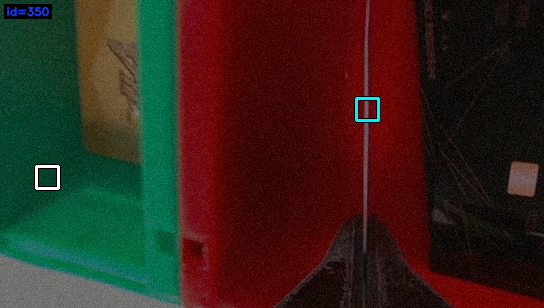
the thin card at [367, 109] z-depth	18 centimeters
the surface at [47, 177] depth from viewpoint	23 centimeters
